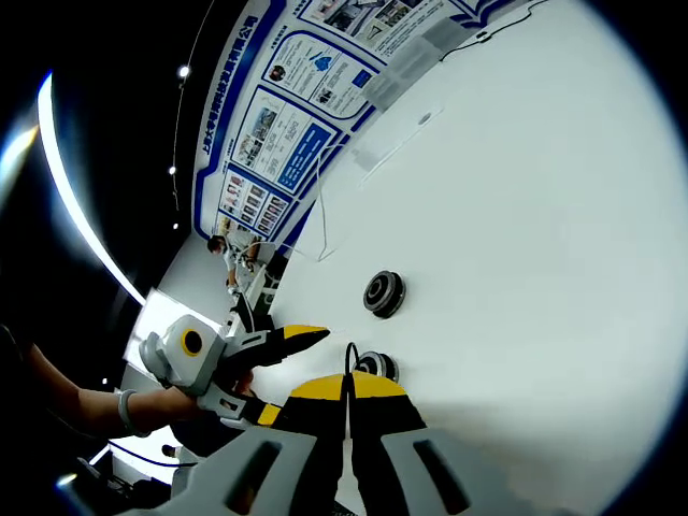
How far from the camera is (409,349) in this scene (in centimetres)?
16.8

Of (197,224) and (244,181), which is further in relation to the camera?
(197,224)

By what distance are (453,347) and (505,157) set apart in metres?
0.18

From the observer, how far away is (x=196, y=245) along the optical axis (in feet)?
12.77

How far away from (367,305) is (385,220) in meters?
0.15

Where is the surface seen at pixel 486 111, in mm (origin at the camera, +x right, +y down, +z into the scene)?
(188, -211, 212)

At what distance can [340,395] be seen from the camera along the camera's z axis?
8.1 centimetres

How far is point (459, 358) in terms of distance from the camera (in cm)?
12.6

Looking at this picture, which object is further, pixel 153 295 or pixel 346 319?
pixel 153 295

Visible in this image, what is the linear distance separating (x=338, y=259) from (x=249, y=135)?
8.352 ft

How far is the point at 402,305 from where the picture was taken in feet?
0.66

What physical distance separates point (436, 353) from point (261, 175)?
3.00 m

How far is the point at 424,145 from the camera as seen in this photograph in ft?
1.09

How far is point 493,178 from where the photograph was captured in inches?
6.56

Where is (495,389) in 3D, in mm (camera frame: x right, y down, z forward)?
(81, 69, 93)

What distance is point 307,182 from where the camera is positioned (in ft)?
8.56

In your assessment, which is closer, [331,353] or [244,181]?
[331,353]
